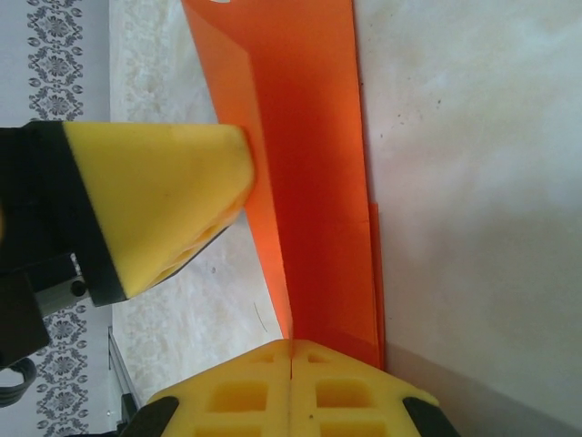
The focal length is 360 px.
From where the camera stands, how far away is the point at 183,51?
22.2 cm

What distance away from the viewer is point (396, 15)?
8.5 centimetres

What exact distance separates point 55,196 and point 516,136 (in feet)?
0.379

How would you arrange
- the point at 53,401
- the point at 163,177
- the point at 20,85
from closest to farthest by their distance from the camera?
the point at 163,177 → the point at 20,85 → the point at 53,401

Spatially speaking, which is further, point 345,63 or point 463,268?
point 345,63

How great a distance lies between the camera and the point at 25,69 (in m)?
0.521

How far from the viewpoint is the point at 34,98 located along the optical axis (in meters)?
0.529

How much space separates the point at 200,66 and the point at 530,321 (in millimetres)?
194

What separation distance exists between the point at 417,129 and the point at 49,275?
0.120m

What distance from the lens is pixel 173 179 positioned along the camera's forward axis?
92mm

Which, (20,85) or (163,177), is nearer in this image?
(163,177)

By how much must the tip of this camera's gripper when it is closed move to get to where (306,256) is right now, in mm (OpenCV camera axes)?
(3, -26, 4)

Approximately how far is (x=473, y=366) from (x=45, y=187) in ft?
0.391

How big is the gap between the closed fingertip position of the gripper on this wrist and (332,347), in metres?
0.010

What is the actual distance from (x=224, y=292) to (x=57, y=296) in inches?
2.87

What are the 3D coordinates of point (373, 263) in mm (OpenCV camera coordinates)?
(21, 10, 91)

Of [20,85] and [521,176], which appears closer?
[521,176]

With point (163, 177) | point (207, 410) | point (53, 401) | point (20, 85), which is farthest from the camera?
point (53, 401)

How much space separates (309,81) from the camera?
9.8 centimetres

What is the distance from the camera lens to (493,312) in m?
0.067

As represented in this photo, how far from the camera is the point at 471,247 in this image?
0.070m

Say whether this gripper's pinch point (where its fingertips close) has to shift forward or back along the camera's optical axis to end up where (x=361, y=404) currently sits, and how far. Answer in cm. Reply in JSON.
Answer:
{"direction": "back", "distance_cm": 2.3}

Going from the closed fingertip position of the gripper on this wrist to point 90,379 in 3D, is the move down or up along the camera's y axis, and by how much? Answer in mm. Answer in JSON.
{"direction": "down", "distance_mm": 228}

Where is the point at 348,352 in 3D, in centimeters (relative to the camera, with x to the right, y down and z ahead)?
(1.5, 3.3, 9.2)

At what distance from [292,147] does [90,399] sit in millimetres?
681

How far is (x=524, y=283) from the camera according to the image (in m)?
0.062

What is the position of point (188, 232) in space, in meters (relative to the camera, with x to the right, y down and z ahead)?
(-0.028, 0.003, 0.096)
